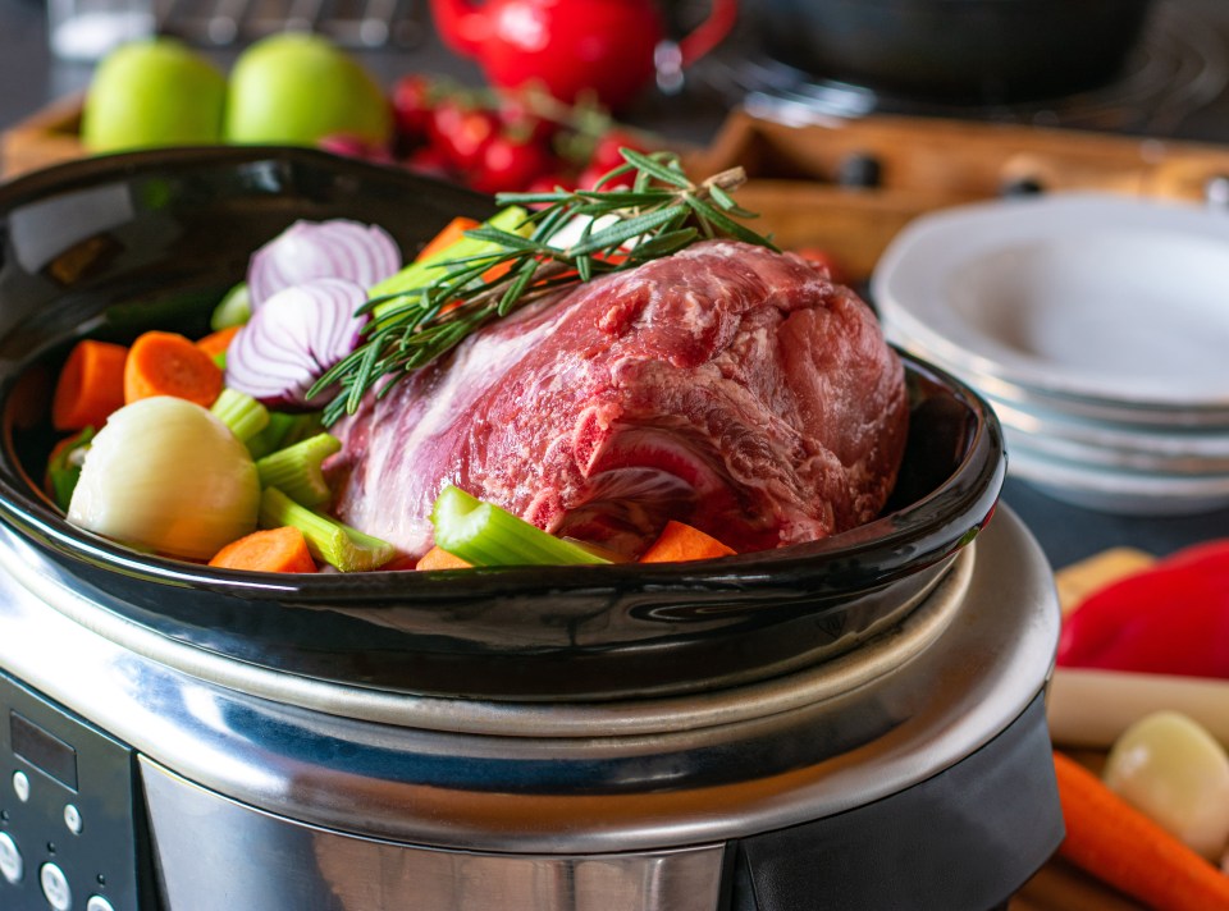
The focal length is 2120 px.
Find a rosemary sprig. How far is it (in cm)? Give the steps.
Position in the image: (538, 264)
Edge pixels: (311, 390), (738, 168)
Apparent size = sqrt((738 - 311)^2 + (390 - 168)^2) = 481 px
Actual size ≈ 16.2 cm
Distance = focal length * actual size / apparent size = 2120 * 16.2 / 481 = 71.4 cm
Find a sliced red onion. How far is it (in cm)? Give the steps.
Position in the image: (321, 256)
Edge pixels: (247, 270), (396, 243)
Apparent size = sqrt((396 - 247)^2 + (270 - 243)^2) = 151 px
Actual size ≈ 5.7 cm
Distance = focal length * actual size / apparent size = 2120 * 5.7 / 151 = 80.0 cm
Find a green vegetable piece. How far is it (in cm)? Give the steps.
Position in the image: (498, 535)
Edge pixels: (432, 514), (608, 562)
Apparent size = sqrt((608 - 432)^2 + (562 - 514)^2) = 182 px
Actual size ≈ 5.3 cm
Distance = focal length * actual size / apparent size = 2120 * 5.3 / 182 = 61.7 cm
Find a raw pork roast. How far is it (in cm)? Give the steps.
Position in the image: (648, 410)
Edge pixels: (330, 466), (899, 379)
Apparent size = sqrt((899 - 330)^2 + (466 - 379)^2) = 576 px
Actual size ≈ 17.9 cm
Distance = focal length * actual size / apparent size = 2120 * 17.9 / 576 = 65.9 cm
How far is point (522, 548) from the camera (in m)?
0.617
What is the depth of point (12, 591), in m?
0.671
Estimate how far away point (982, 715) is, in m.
0.640
